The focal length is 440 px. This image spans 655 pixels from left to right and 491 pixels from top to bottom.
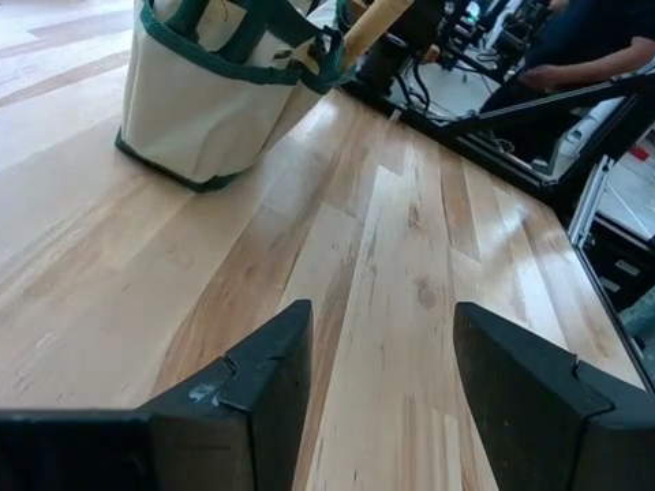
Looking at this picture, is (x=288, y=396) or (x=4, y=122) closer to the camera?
(x=288, y=396)

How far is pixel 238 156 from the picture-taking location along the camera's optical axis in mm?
319

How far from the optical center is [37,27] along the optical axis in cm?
39.4

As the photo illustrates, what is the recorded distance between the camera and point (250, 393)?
63 mm

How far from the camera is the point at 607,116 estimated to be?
2.197 feet

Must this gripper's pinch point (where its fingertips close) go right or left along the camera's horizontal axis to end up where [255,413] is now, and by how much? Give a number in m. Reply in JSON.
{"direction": "left", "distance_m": 0.024}

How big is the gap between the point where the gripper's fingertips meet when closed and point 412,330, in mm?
225

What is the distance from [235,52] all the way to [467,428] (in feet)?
0.883

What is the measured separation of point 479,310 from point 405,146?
55.5 centimetres

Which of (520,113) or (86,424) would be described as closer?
(86,424)

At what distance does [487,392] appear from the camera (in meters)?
0.084

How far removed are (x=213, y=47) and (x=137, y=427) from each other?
0.858 feet

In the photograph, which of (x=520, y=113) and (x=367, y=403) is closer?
(x=367, y=403)

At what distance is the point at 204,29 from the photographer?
0.254m

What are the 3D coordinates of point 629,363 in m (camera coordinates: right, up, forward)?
(0.312, -0.122, 0.441)

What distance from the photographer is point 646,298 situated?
823 millimetres

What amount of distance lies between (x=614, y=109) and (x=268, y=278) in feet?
2.127

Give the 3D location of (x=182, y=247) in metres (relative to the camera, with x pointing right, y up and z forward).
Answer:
(-0.091, -0.001, 0.281)

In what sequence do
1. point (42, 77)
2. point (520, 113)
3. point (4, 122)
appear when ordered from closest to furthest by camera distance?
point (4, 122), point (42, 77), point (520, 113)

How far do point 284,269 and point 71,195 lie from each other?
0.139 metres

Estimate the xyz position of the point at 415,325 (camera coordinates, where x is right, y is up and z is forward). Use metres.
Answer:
(0.066, -0.060, 0.330)

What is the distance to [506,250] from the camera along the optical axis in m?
0.514

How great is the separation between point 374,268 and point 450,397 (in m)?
0.119

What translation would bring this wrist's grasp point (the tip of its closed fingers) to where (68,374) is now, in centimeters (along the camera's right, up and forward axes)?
(-12.6, -3.6, 8.4)

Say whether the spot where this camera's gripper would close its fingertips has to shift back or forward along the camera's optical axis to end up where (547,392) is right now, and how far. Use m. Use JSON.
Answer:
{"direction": "back", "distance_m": 0.045}

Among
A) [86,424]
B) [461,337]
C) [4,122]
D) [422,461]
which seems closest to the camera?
[86,424]

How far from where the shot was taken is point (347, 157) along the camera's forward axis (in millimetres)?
500
